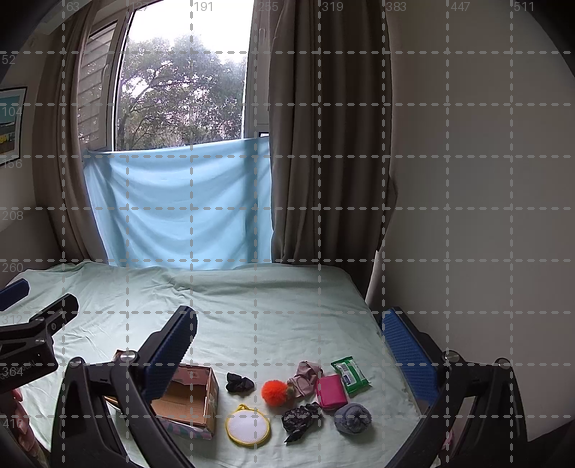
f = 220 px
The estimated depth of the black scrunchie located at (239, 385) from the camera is 50.3 centimeters.
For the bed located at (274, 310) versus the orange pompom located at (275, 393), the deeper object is the bed.
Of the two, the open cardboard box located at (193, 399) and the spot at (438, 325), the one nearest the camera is the open cardboard box located at (193, 399).
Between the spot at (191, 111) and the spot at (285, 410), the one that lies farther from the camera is the spot at (191, 111).
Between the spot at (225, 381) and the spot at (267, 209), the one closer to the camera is the spot at (225, 381).
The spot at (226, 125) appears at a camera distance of 100.4 centimeters.
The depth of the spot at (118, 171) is 96.5 centimeters.
